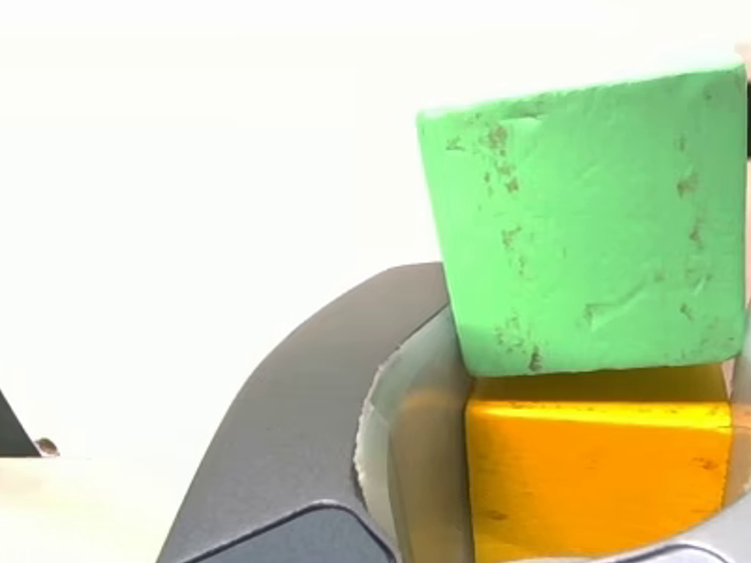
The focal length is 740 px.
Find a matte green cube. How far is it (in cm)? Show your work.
Pixel: (586, 205)
Edges: (444, 259), (743, 204)
Size in pixels = sqrt((743 - 444)^2 + (259 - 204)^2) = 304 px
True size ≈ 3.7 cm
Depth = focal length * true size / size in pixels = 740 * 3.7 / 304 = 9.0 cm
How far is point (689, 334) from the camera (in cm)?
9.4
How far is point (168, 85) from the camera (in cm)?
18.6
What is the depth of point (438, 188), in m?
0.091
